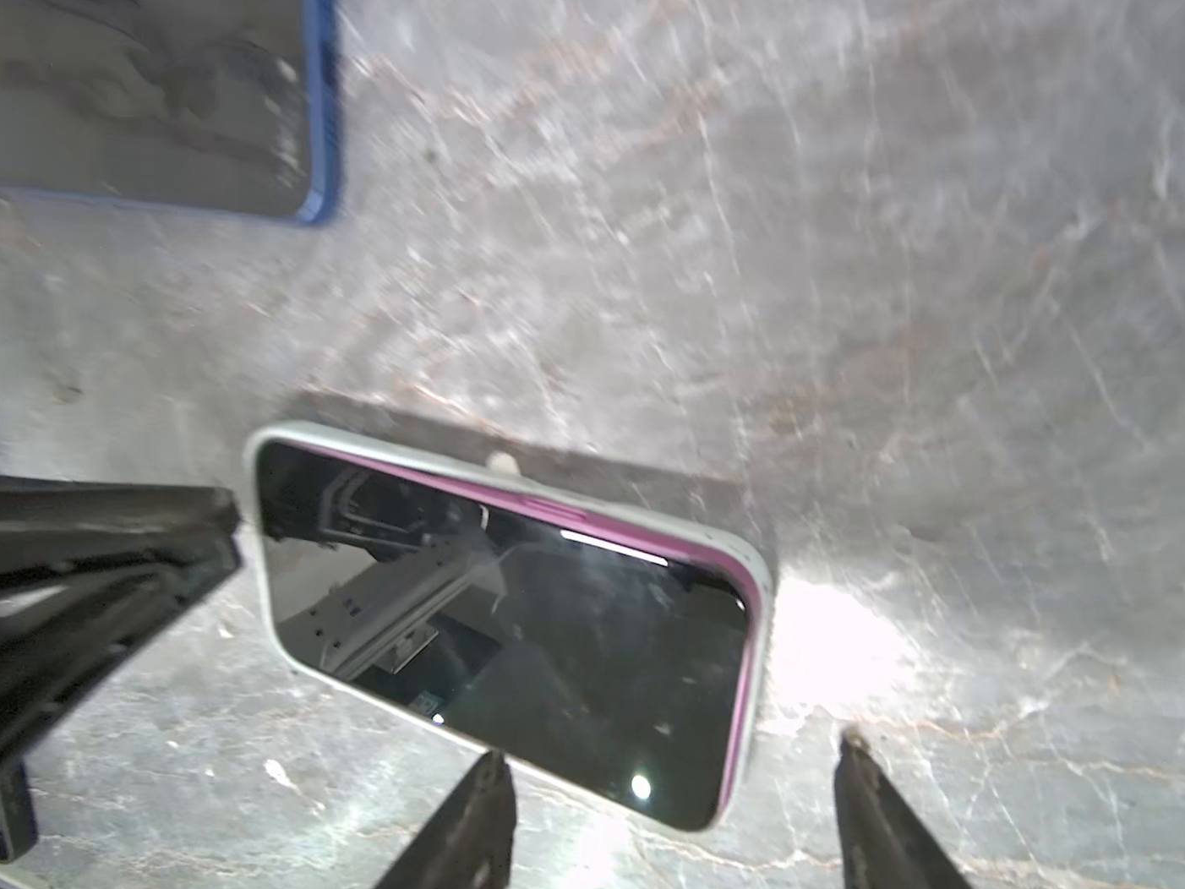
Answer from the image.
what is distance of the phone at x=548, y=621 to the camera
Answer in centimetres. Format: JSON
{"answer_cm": 14.6}
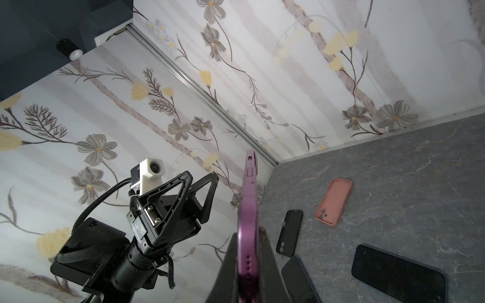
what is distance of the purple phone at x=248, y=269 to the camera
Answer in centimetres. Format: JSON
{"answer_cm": 6.6}
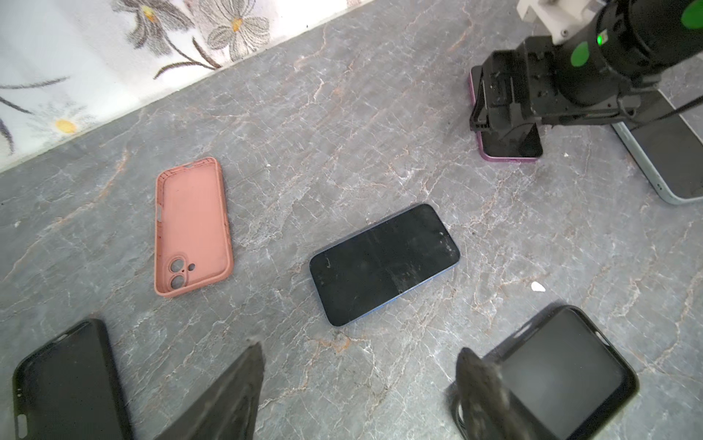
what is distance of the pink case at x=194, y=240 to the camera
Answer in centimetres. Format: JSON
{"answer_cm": 27.2}
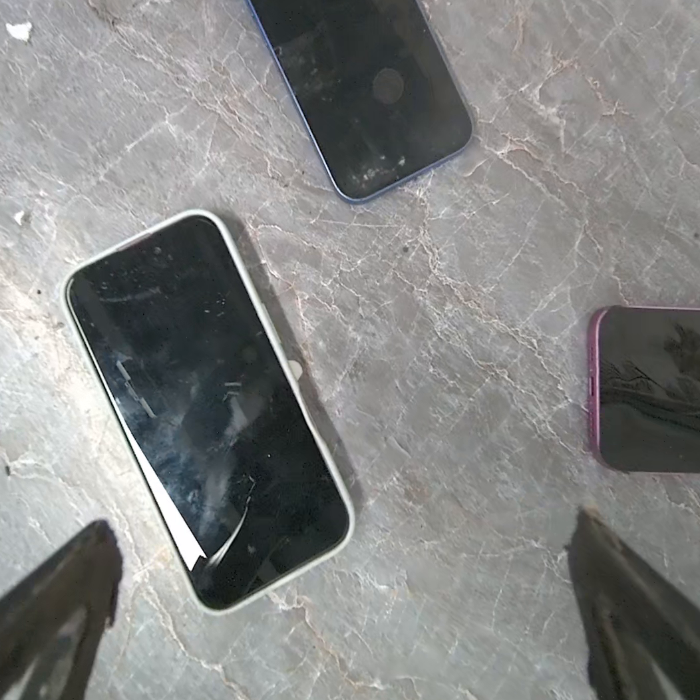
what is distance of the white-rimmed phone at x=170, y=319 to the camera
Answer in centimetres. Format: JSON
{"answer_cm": 19.2}
